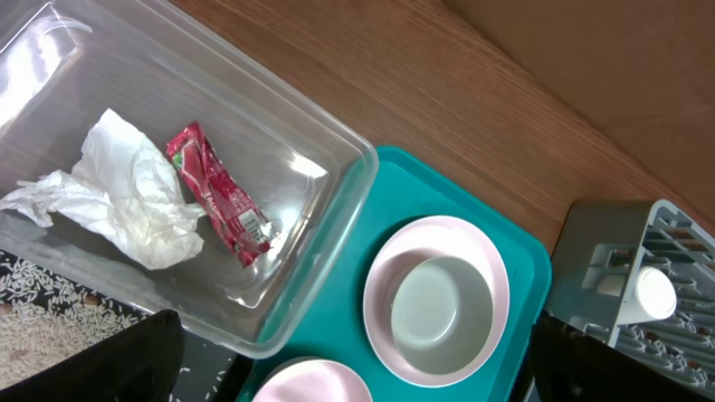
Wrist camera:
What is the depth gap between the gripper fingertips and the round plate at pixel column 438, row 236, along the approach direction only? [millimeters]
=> Close to 286 mm.
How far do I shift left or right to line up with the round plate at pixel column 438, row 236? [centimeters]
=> 9.0 cm right, more or less.
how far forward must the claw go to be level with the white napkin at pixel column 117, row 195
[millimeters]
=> 187 mm more.
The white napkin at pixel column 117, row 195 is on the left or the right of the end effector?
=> The answer is left.
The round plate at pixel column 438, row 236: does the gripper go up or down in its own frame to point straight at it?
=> It's down.
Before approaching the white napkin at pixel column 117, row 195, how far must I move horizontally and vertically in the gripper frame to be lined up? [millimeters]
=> Go 191 mm left and 49 mm down.
